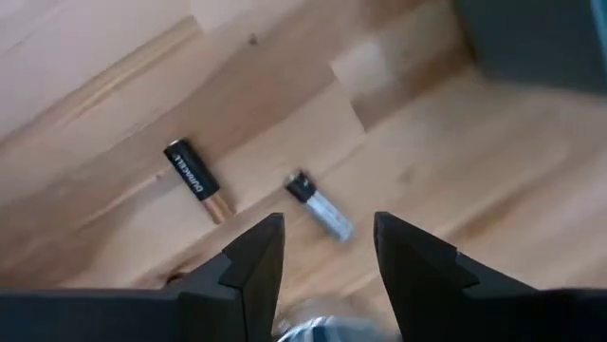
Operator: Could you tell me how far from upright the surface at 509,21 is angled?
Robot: 12°
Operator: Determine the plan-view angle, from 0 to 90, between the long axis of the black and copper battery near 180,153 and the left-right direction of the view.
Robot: 64°
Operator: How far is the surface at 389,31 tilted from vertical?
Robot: 90°
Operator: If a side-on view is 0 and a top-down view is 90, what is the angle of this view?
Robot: 73°
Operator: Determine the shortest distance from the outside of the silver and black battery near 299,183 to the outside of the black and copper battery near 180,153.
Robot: 3.6 centimetres
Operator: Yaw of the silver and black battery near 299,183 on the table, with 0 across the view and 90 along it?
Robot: 48°
